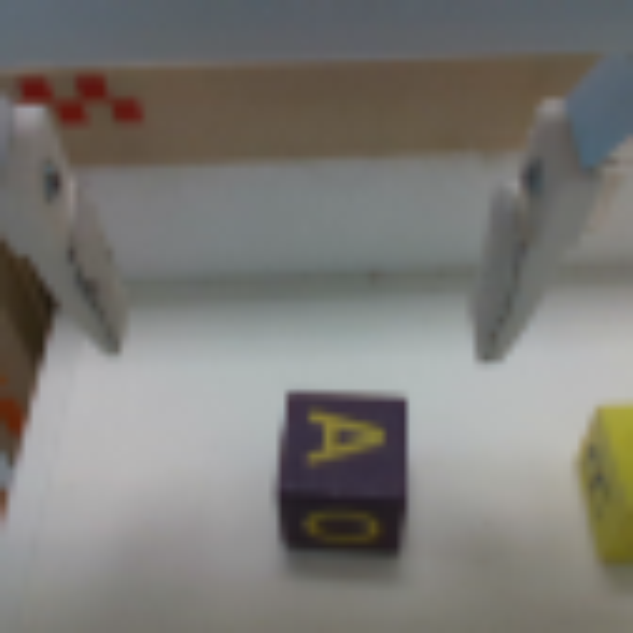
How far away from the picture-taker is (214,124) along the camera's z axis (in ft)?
0.780

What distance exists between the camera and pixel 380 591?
0.741ft

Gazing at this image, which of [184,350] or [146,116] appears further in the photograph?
[184,350]

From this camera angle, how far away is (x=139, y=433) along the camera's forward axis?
10.27 inches

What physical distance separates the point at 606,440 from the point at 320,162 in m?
0.122

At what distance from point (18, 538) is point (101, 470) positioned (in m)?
0.030

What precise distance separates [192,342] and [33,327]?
70mm

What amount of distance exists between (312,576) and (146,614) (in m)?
0.047

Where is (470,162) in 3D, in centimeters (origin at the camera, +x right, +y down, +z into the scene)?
(4.8, -5.1, 25.9)

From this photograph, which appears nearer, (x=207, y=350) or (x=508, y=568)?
(x=508, y=568)

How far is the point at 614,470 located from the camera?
21.3 centimetres

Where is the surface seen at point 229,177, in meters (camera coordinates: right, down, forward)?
(-0.031, -0.046, 0.261)

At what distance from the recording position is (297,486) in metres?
0.211

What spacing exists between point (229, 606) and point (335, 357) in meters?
0.092

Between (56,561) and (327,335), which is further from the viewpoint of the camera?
(327,335)

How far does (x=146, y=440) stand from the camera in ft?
0.850

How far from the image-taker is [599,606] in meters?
0.222

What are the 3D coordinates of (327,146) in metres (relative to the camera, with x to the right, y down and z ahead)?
(0.001, -0.053, 0.247)

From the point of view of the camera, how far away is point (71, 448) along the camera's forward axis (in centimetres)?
25.8

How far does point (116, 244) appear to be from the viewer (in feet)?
0.941

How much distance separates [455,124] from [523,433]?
0.332ft
